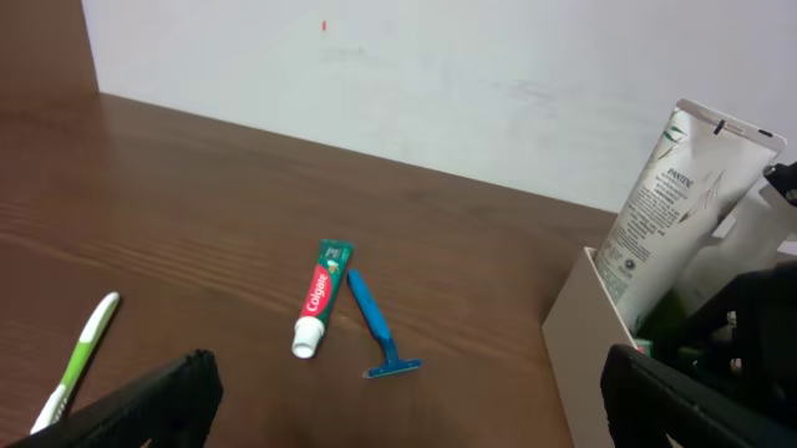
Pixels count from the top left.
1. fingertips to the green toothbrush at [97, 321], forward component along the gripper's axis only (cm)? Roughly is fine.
Approximately 15 centimeters.
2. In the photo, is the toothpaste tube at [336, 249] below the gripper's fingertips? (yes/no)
No.
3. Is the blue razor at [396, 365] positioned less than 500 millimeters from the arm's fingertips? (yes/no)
yes
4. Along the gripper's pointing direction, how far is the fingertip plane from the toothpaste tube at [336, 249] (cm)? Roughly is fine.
27 centimeters from the fingertips.
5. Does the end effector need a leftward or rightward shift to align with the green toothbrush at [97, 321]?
Left, I think.
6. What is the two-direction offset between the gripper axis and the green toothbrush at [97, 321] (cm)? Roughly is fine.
You'd move 21 centimeters to the left and 11 centimeters down.
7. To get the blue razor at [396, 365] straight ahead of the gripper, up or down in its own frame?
In the gripper's frame, pointing straight at the blue razor at [396, 365] requires the gripper to move down.
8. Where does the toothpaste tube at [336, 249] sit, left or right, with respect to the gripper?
Left, judging by the image.
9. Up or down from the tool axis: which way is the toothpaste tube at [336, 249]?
For pointing at the toothpaste tube at [336, 249], the required vertical shift in the end effector's frame is down.
